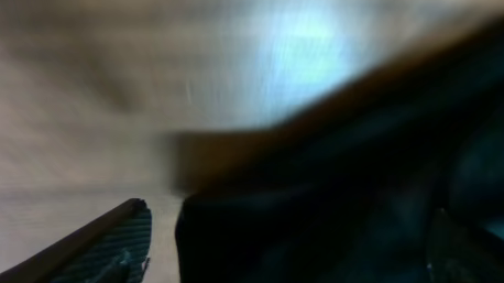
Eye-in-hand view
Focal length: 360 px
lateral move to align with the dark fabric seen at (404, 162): 0.040 metres to the right
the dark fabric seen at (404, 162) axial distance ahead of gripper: 0.030 metres
